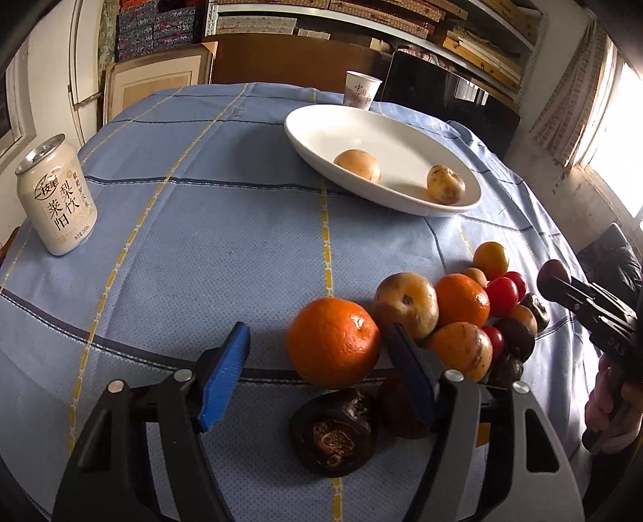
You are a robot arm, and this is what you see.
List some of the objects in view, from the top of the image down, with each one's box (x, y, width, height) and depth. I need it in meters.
1. white paper cup: [342, 71, 40, 39], 0.377 m
2. white oval plate: [284, 105, 197, 111], 0.320 m
3. brown potato: [333, 149, 48, 34], 0.201 m
4. brown potato: [426, 165, 40, 40], 0.223 m
5. brown potato: [462, 267, 26, 22], 0.170 m
6. red cherry tomato: [504, 271, 23, 31], 0.177 m
7. red cherry tomato: [486, 276, 32, 41], 0.148 m
8. dark brown mushroom: [494, 317, 41, 46], 0.125 m
9. red cherry tomato: [481, 326, 24, 35], 0.130 m
10. dark brown mushroom: [487, 353, 37, 36], 0.111 m
11. dark brown mushroom: [376, 372, 53, 67], 0.097 m
12. dark brown mushroom: [289, 388, 88, 90], 0.091 m

